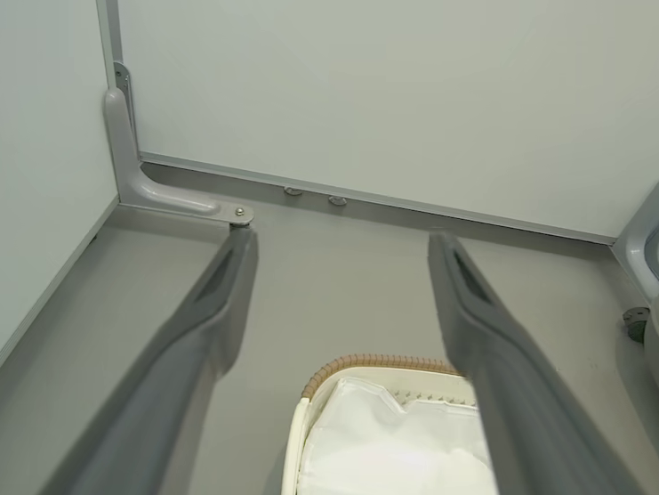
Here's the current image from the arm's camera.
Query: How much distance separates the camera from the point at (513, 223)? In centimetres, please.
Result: 84.0 centimetres
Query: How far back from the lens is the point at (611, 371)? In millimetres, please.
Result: 698 millimetres
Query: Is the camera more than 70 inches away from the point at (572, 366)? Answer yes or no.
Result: No
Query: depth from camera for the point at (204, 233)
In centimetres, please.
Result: 76.4 centimetres
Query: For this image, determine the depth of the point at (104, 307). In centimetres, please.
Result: 62.8 centimetres
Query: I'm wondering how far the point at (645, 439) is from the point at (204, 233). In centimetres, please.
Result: 74.9 centimetres
